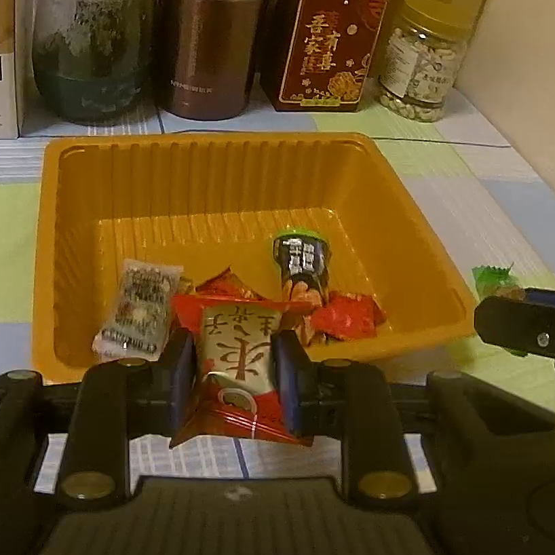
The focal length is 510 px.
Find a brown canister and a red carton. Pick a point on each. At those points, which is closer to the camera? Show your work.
Brown canister: at (216, 26), depth ≈ 46.7 cm
Red carton: at (328, 46), depth ≈ 51.9 cm
Compare the depths: 46.7 < 51.9
Closer to the camera: brown canister
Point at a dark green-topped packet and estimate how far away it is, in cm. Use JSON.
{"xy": [302, 260], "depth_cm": 37.6}
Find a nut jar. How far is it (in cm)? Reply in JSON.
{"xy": [424, 62], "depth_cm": 55.8}
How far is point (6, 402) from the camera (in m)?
0.081
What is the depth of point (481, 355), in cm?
35.3
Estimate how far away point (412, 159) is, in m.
0.542
